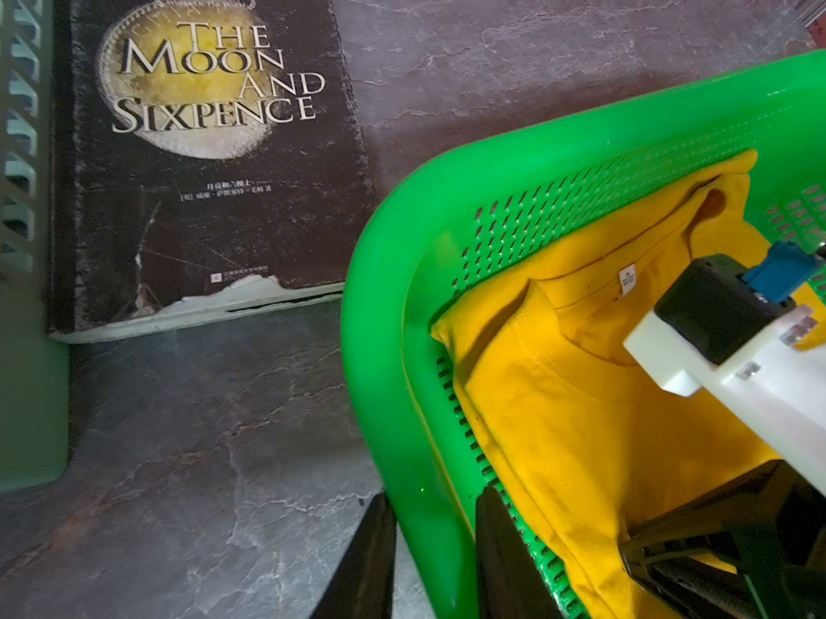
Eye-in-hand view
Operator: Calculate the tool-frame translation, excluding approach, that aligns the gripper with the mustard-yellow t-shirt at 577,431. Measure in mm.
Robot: Right by 75 millimetres and down by 51 millimetres
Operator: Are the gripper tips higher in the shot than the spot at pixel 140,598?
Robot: Yes
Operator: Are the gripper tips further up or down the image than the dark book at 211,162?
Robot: Down
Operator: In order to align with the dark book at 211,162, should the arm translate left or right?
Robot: Left
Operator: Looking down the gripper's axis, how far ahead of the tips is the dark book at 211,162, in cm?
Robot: 13.6 centimetres
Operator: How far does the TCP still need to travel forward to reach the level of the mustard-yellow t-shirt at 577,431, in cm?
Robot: 7.5 centimetres
